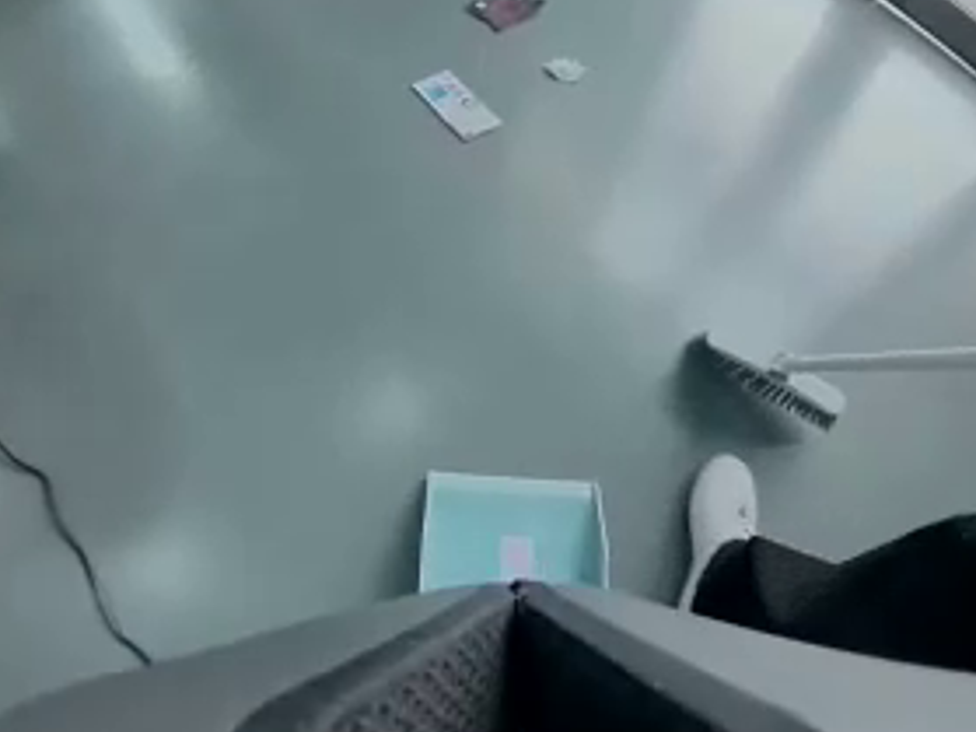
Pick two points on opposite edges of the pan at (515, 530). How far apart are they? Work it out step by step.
Actual span ≈ 26.6 cm
Edge pixels: (421, 530), (606, 530)
Span in pixels = 606 − 421 = 185 px
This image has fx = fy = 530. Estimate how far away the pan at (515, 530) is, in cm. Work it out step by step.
Depth = focal length × actual span / span in pixels = 530 × 26.6 / 185 = 76.2 cm
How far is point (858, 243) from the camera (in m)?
1.025
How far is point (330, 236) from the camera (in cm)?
93.3
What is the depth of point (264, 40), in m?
1.173
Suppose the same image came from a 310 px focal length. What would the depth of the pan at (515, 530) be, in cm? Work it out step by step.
Depth = focal length × actual span / span in pixels = 310 × 26.6 / 185 = 44.6 cm
